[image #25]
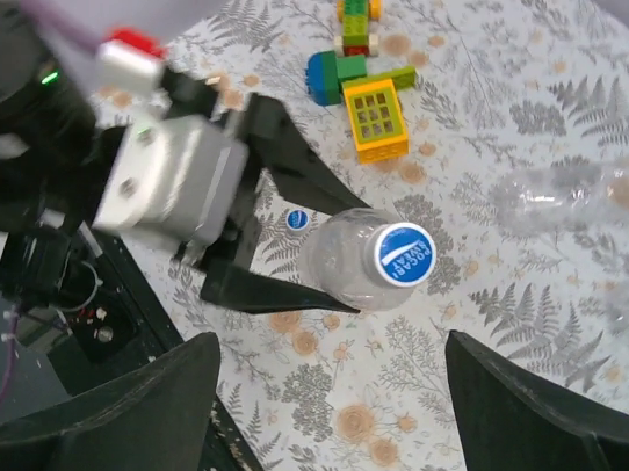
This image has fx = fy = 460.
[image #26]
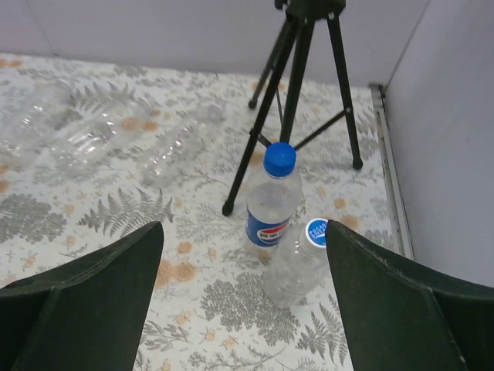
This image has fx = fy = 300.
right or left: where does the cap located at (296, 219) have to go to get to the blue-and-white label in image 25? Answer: right
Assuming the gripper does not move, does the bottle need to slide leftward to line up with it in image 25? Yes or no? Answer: yes
